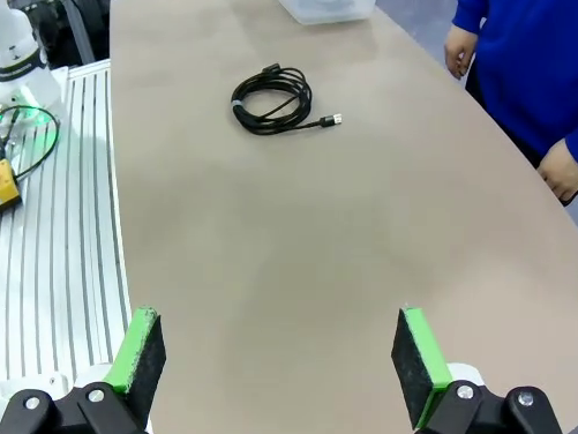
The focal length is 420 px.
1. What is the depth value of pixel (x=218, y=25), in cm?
79.4 cm
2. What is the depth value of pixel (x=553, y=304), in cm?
43.3 cm
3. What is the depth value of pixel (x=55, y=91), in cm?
86.8 cm
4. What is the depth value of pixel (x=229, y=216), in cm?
50.5 cm
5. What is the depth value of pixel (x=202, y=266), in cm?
46.2 cm
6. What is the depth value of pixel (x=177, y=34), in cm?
77.9 cm
